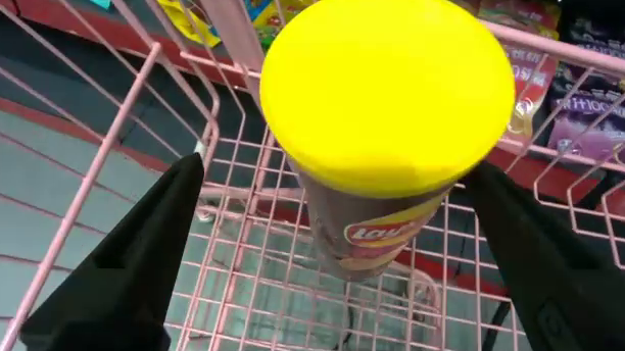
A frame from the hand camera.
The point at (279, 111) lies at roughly 3.5 inches from the camera.
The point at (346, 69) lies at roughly 3.5 inches from the camera.
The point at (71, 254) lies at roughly 31.6 inches from the camera.
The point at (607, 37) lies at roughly 17.9 inches from the camera.
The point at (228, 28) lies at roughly 8.0 inches from the camera.
